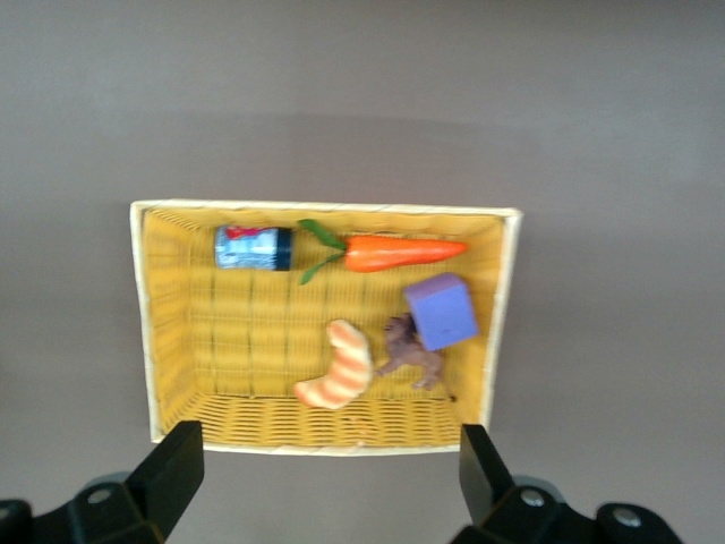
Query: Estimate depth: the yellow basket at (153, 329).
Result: 47.0 centimetres
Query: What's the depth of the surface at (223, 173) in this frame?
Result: 48.9 centimetres
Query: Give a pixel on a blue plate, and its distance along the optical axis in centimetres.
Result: I can't tell, because I don't see any blue plate.
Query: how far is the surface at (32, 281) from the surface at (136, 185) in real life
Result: 17.2 centimetres
